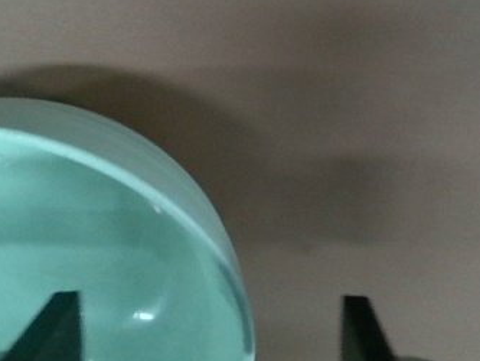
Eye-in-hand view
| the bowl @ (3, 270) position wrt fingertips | Left 74 millimetres, up 3 millimetres, forward 27 millimetres |
